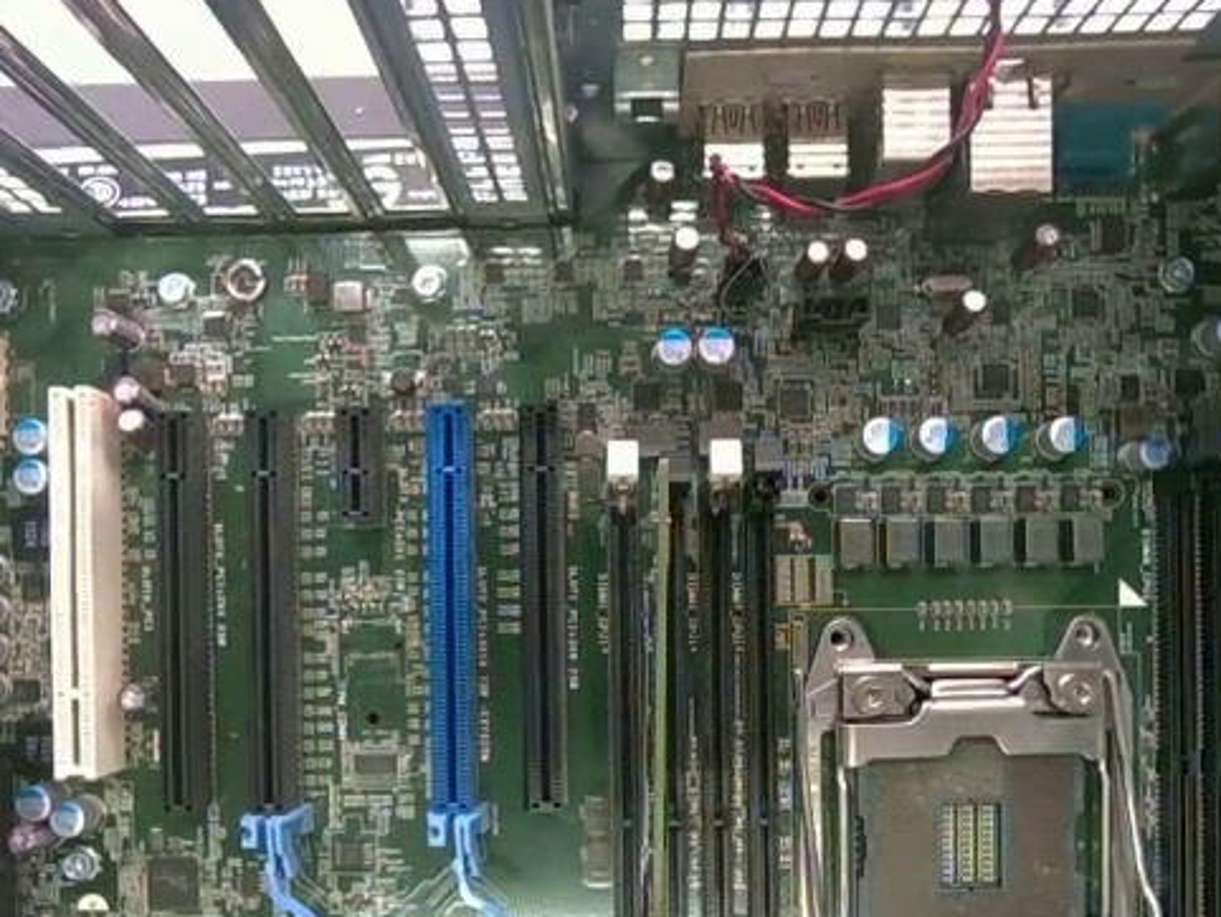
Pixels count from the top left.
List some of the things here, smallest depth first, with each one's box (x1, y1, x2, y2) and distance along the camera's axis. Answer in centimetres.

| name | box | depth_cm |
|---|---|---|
| white expansion slot | [48, 385, 127, 780] | 22.0 |
| blue silver capacitor | [1036, 415, 1084, 461] | 22.3 |
| blue silver capacitor | [697, 327, 737, 372] | 22.3 |
| blue silver capacitor | [654, 327, 694, 372] | 22.4 |
| blue silver capacitor | [970, 415, 1018, 464] | 22.4 |
| blue silver capacitor | [912, 415, 955, 461] | 22.4 |
| black expansion slot | [334, 408, 388, 527] | 22.5 |
| blue silver capacitor | [10, 458, 48, 496] | 22.5 |
| blue silver capacitor | [10, 415, 48, 456] | 22.6 |
| black memory slot | [246, 413, 304, 811] | 22.8 |
| black memory slot | [155, 410, 215, 811] | 22.9 |
| black memory slot | [519, 403, 567, 811] | 23.0 |

